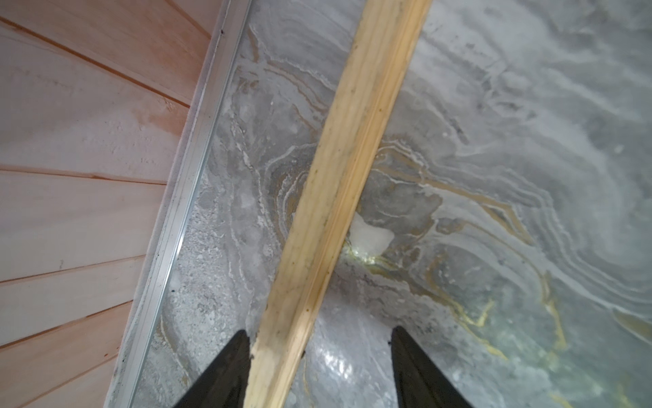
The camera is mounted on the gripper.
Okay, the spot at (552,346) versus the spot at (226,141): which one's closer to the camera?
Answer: The spot at (552,346).
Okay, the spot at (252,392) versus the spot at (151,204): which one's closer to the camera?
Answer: The spot at (252,392).
